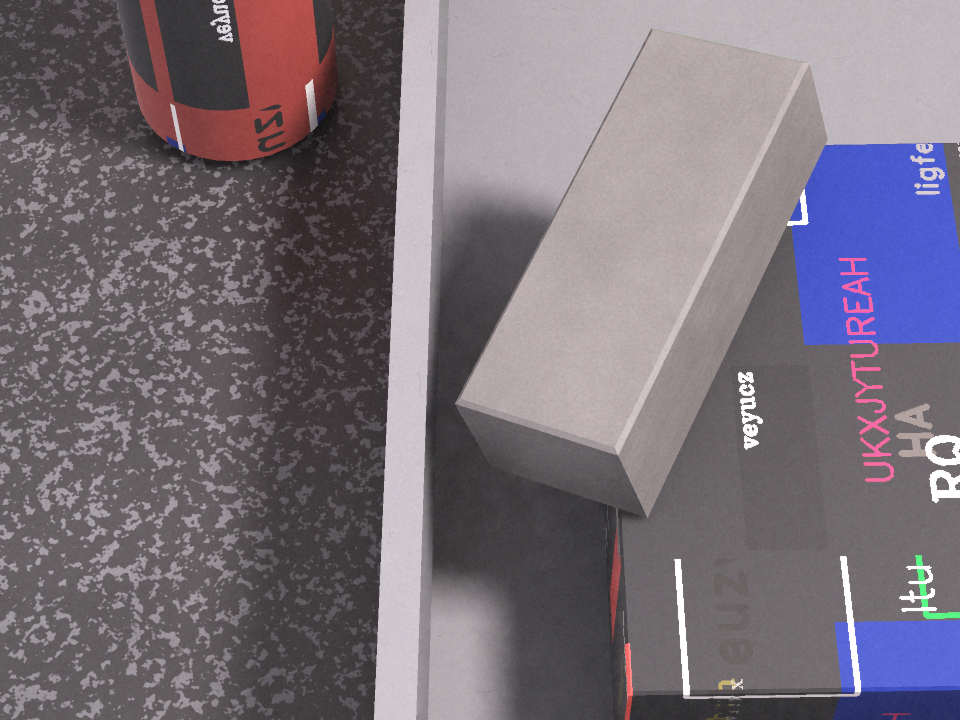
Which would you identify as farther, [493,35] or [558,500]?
[493,35]

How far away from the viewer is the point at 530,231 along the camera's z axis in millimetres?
684

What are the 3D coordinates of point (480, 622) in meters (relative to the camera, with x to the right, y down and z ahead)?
(0.000, 0.073, 0.615)

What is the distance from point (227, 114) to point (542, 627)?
187 mm

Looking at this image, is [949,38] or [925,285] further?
[949,38]

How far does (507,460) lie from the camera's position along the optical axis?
0.574 metres

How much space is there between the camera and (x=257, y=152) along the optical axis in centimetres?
69.4

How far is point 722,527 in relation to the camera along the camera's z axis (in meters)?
0.564

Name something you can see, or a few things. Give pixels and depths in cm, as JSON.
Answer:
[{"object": "block", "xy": [646, 270], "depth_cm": 55.8}]

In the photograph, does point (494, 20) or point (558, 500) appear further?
point (494, 20)

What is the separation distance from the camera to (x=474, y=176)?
69.6cm

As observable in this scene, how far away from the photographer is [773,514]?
22.26 inches

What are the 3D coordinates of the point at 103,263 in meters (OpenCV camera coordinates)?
(-0.116, -0.030, 0.683)

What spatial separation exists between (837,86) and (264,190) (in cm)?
18.7

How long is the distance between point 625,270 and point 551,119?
15.8 cm

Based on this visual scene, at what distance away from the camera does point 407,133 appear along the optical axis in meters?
0.614

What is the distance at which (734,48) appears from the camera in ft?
1.923

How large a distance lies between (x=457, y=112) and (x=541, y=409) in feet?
0.618
